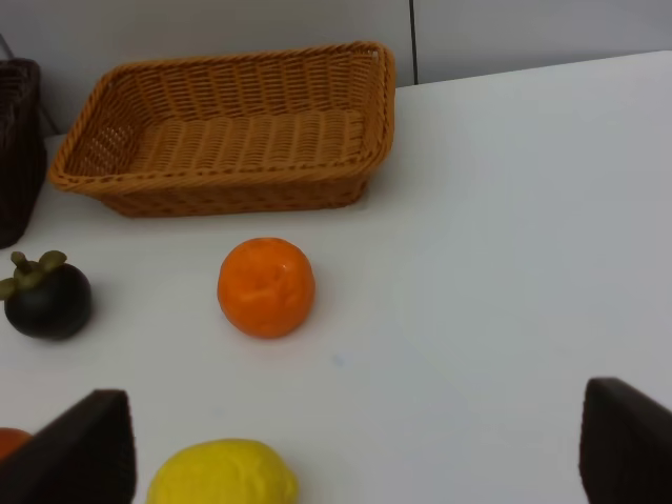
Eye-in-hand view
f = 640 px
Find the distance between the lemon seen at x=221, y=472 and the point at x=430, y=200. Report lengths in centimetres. ~30.0 centimetres
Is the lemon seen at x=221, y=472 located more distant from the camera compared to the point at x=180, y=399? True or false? False
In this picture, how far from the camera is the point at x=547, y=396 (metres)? ~0.415 metres
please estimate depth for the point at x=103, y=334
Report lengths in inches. ~19.5 inches
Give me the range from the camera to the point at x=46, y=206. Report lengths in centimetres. ~60.9 centimetres
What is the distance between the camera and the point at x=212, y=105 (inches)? ~26.3 inches
